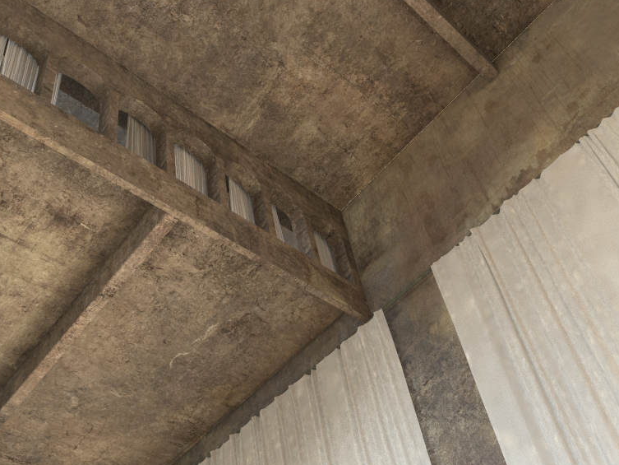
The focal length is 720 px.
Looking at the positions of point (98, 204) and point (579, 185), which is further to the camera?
point (98, 204)

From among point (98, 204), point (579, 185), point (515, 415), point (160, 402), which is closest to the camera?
point (515, 415)

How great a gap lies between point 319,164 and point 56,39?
447 cm

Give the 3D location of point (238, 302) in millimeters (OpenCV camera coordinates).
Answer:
(-1090, 1073, 11106)

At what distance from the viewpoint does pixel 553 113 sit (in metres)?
10.2

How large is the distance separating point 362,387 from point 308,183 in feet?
13.1

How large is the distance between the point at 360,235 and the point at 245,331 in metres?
2.54

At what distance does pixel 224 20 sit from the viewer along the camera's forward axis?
10757mm

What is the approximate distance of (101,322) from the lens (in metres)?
10.9

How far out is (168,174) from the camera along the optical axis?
9659mm

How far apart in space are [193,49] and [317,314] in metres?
4.33

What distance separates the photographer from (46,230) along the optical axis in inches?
385

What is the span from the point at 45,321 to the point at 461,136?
6.91 m

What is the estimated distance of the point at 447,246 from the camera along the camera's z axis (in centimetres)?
1049

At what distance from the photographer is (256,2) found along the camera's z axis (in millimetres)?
10672

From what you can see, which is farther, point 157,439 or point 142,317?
point 157,439

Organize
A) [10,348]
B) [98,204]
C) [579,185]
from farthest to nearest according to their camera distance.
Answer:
[10,348] > [98,204] > [579,185]

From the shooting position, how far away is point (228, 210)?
10.1 metres

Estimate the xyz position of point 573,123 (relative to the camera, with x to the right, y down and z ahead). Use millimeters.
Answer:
(3444, -1389, 9788)

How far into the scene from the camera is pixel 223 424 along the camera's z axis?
12791mm

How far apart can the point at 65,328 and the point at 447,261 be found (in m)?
5.52

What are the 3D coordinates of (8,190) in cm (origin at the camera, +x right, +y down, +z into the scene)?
(-380, -52, 933)

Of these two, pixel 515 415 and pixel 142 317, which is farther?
pixel 142 317
